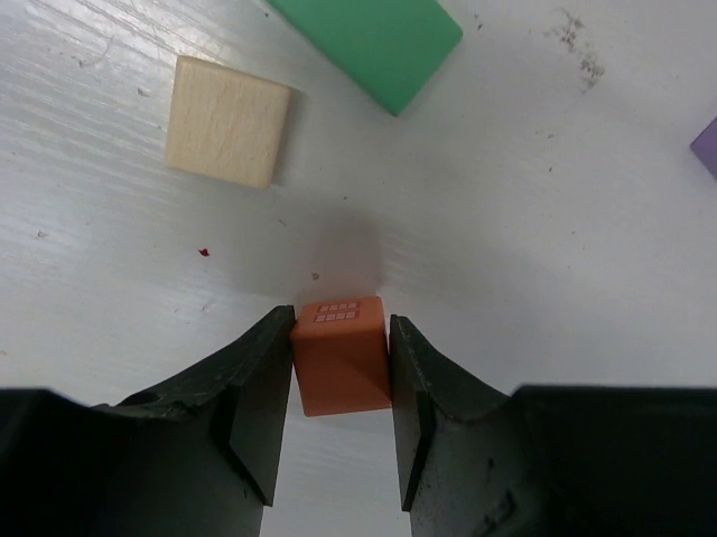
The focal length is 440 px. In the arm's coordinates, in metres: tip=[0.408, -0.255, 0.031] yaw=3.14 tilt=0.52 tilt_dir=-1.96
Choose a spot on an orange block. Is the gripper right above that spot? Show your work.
Orange block: at (338, 363)
Going straight down, the gripper lands at: (340, 321)
Error right in the picture ≈ -0.003 m
Error up in the picture ≈ -0.004 m
Picture right, in the arm's axes = (cos(yaw), sin(yaw)) = (cos(3.14), sin(3.14)) = (-1.000, 0.002)
Picture up, in the arm's axes = (-sin(yaw), cos(yaw)) = (-0.002, -1.000)
Move = error right × picture right + error up × picture up = -0.003 × (-1.000, 0.002) + (-0.004) × (-0.002, -1.000) = (0.003, 0.004) m
New position = tip + move = (0.408, -0.255) + (0.003, 0.004) = (0.411, -0.251) m
Distance to move = √(0.003² + 0.004²) = 0.005 m
Lined up (within 0.02 m)? 0.005 < 0.02, so yes
